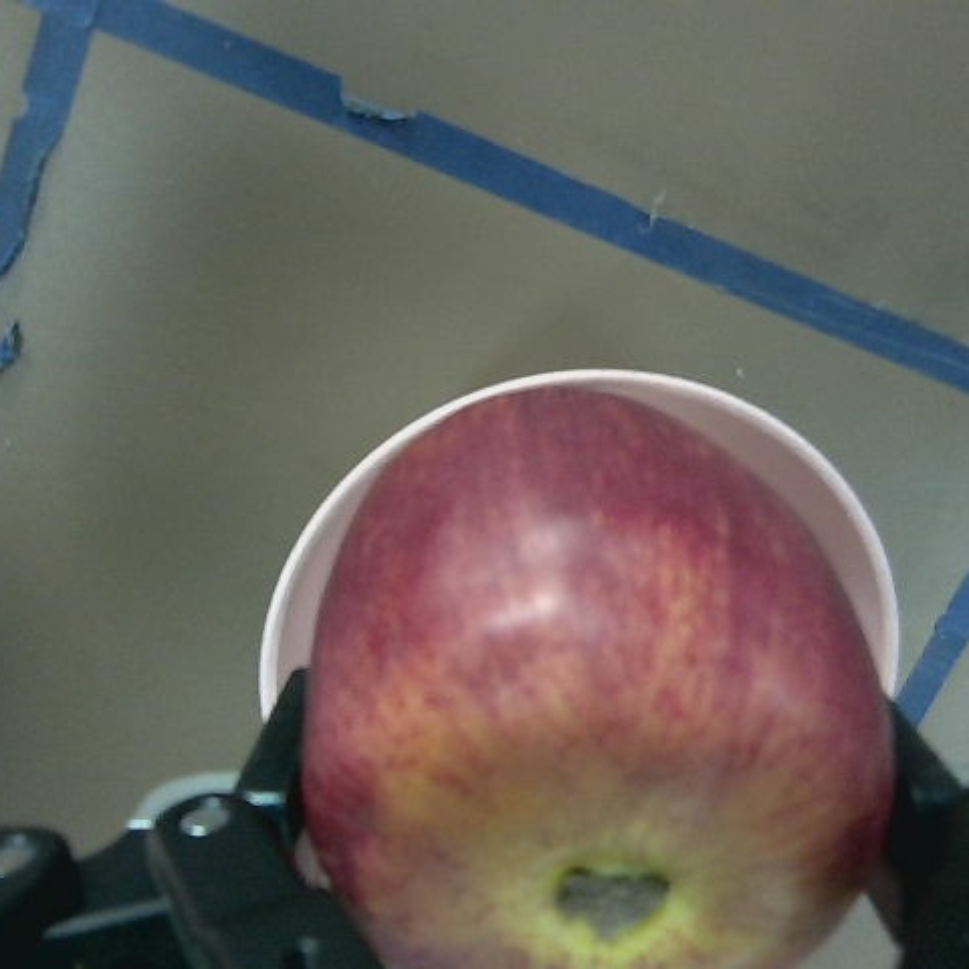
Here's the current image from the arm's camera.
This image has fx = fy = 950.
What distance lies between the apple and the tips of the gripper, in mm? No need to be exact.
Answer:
Approximately 52mm.
